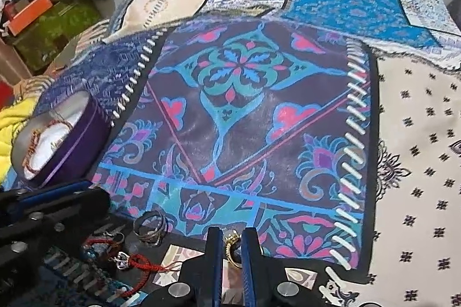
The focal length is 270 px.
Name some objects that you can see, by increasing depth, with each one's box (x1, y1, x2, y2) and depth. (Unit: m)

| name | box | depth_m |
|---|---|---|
| red string bracelet | [84, 238, 183, 298] | 0.152 |
| purple heart-shaped box | [11, 90, 112, 188] | 0.193 |

